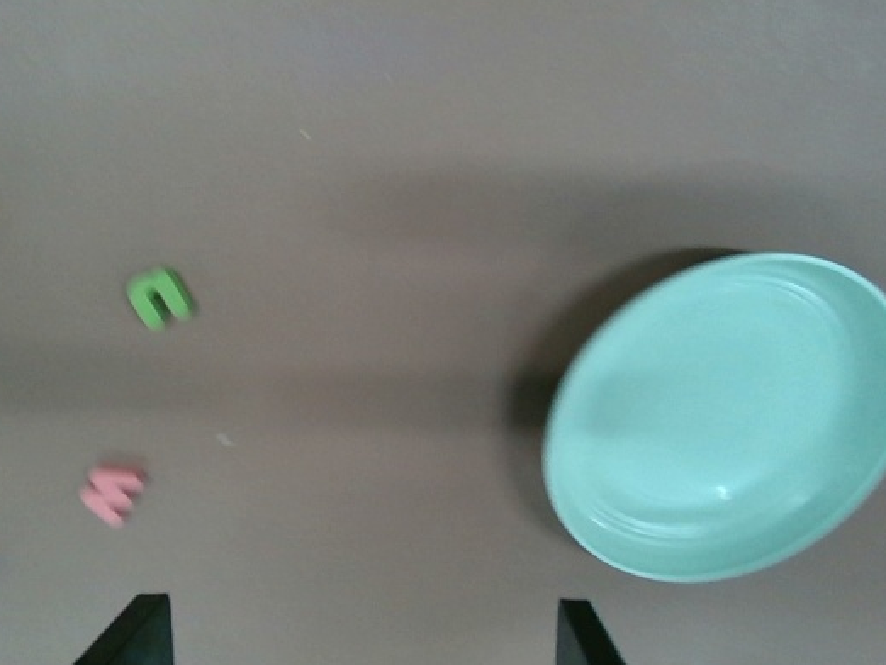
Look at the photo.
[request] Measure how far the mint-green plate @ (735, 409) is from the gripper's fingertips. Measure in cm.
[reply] 27.9 cm
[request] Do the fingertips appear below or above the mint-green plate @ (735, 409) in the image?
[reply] below
